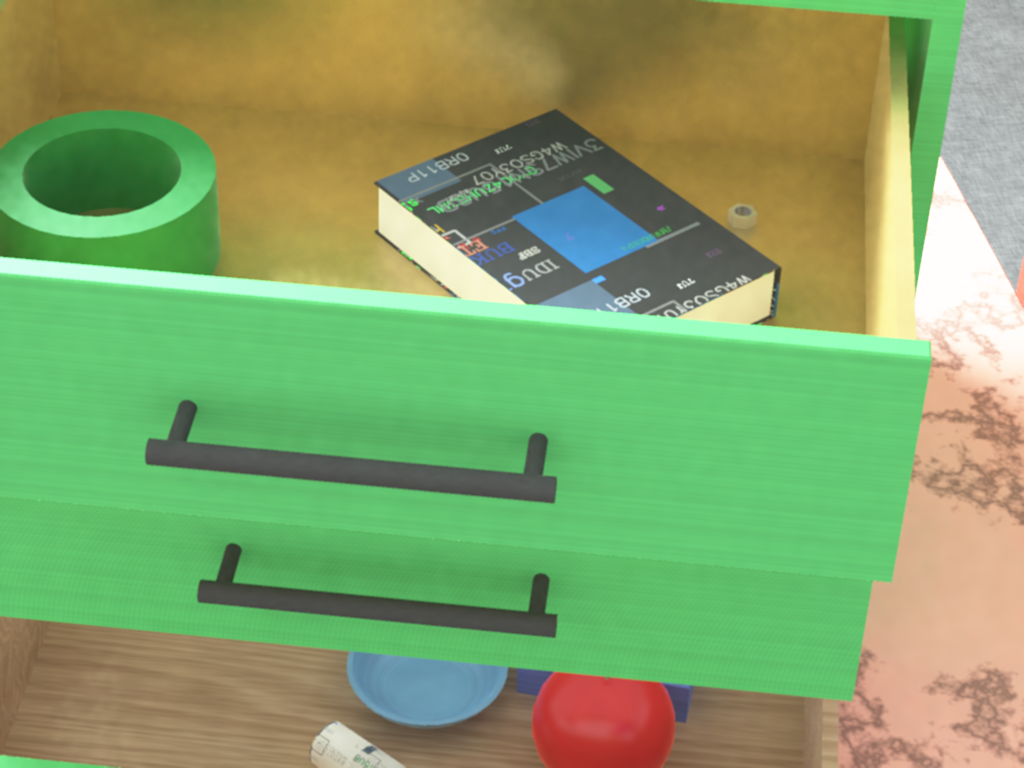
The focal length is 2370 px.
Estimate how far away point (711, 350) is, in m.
0.94
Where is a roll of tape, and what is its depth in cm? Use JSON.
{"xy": [106, 178], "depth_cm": 119.2}
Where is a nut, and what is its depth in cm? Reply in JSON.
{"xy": [742, 216], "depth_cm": 120.2}
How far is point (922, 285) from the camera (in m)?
1.67
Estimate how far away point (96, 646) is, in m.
1.35
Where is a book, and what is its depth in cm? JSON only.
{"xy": [569, 230], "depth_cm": 114.7}
